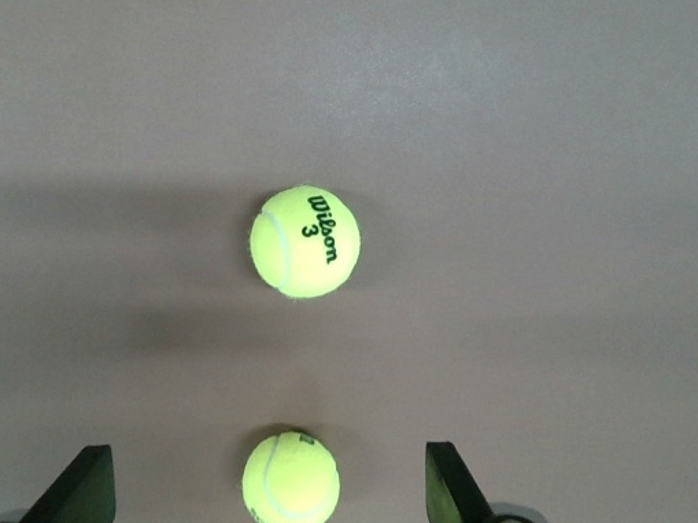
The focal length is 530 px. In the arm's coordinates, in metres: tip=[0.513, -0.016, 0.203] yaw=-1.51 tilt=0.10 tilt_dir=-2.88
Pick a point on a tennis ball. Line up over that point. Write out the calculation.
Tennis ball: pixel (291, 485)
Going straight down, the gripper lands at: (279, 283)
Gap right in the picture ≈ 0.006 m
Gap up in the picture ≈ -0.123 m
Picture right, in the arm's axes = (cos(yaw), sin(yaw)) = (cos(-1.51), sin(-1.51)) = (0.061, -0.998)
Picture up, in the arm's axes = (-sin(yaw), cos(yaw)) = (0.998, 0.061)
Move = gap right × picture right + gap up × picture up = 0.006 × (0.061, -0.998) + (-0.123) × (0.998, 0.061) = (-0.122, -0.013) m
Target = tip + move = (0.513, -0.016) + (-0.122, -0.013) = (0.391, -0.029) m
Distance to move = √((-0.122)² + (-0.013)²) = 0.123 m
Lined up before moving (within 0.02 m)? 0.123 ≥ 0.02, so no
